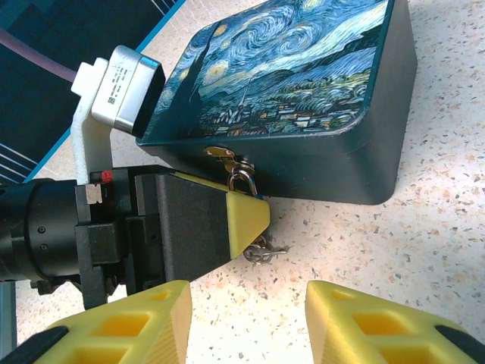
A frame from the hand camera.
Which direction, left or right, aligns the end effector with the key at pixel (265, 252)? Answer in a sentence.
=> With respect to the fingers, the key at pixel (265, 252) is located on the right.
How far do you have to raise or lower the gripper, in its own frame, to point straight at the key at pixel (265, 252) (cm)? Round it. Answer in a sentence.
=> The TCP, moving up or down in the gripper frame to center on the key at pixel (265, 252), needs to go 6 cm down.
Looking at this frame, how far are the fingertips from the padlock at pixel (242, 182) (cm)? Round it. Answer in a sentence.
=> The distance separating the padlock at pixel (242, 182) from the fingertips is 10 cm.
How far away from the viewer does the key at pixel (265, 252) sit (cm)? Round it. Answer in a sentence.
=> The key at pixel (265, 252) sits 20 cm from the camera.
